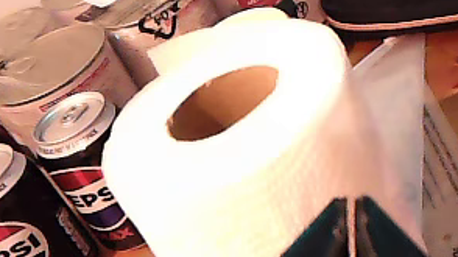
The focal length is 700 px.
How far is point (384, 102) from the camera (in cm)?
58.5
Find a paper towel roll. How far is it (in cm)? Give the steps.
Position in the image: (220, 201)
Edges: (129, 215), (366, 111)
Apparent size = sqrt((366 - 129)^2 + (215 - 111)^2) = 259 px
True size: about 9.4 cm
Distance = focal length * true size / apparent size = 700 * 9.4 / 259 = 25.4 cm
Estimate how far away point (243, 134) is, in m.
0.248
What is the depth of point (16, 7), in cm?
71.9
